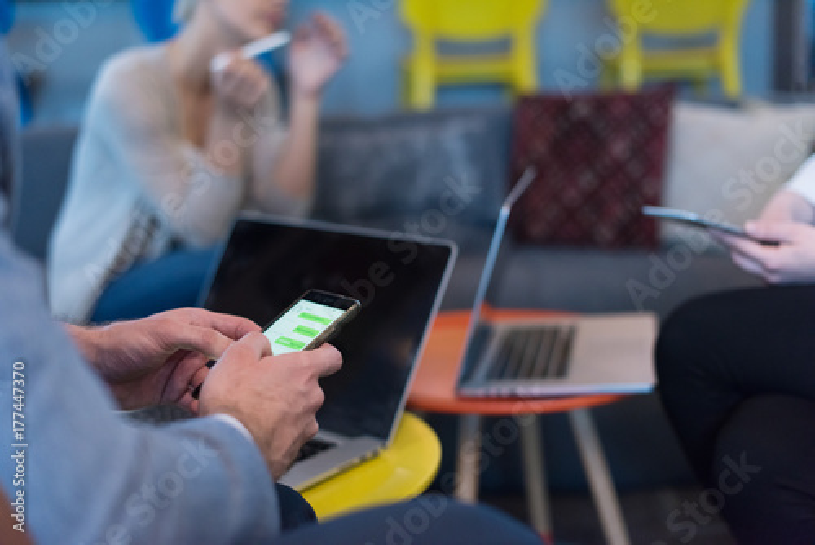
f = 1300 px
Checking: how far is the laptop keyboard near x=533, y=353 from my camera right now? Give it in m. Number only. Answer: 2.01
Checking: how far is the sofa cushion near x=414, y=167 from my camera right now? Give it in m. Number only. Answer: 2.86
Checking: how far is the dark patterned pillow near x=590, y=167 from my camera right now? Give it in m. Number only. Answer: 2.78
Checking: how far is the point at x=64, y=152 from my camera right now? Give it in m. Number only. Answer: 2.76
Checking: how far is the point at x=269, y=188 from my camera right now? Give it in m. Number only. Answer: 2.50
